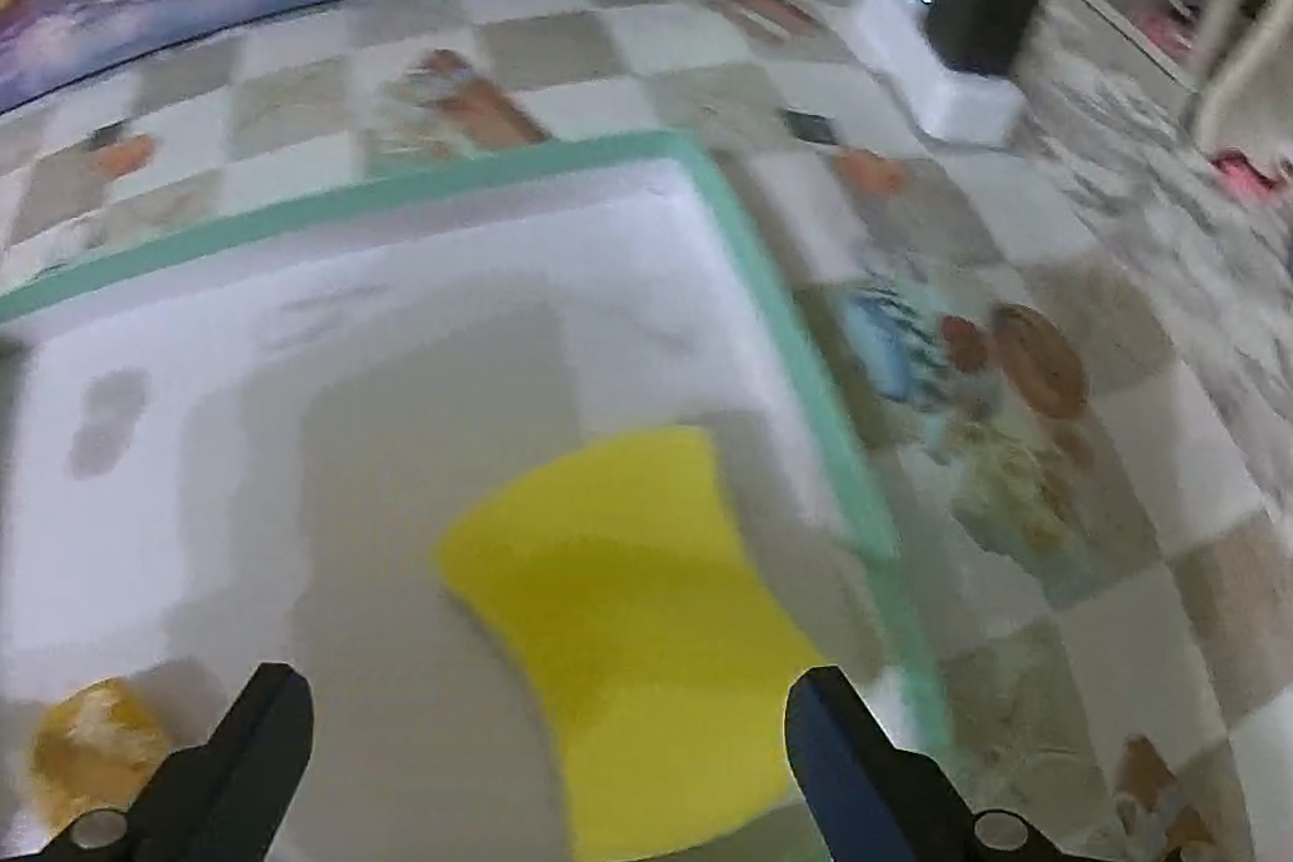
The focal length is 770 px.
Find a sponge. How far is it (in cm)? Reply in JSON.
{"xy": [635, 637], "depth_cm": 18.1}
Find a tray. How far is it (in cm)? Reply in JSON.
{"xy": [842, 437], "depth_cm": 19.5}
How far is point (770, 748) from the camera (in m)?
0.165
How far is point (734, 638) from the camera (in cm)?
17.5
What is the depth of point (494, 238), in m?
0.267
